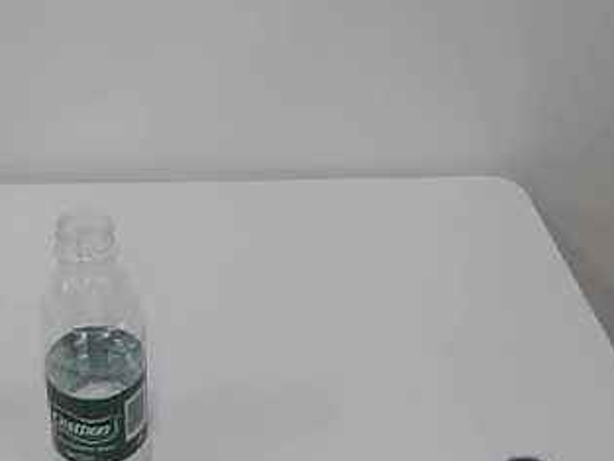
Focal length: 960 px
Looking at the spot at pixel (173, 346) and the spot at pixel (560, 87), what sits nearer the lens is the spot at pixel (173, 346).
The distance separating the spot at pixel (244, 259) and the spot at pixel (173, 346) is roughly 116 millimeters.
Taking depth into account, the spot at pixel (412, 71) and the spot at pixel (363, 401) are 325 millimeters apart.
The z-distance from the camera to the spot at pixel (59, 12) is 766 millimeters.
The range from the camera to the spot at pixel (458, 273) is 738 millimeters.
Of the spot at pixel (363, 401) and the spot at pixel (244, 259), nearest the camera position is the spot at pixel (363, 401).
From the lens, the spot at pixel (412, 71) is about 821 millimeters away.
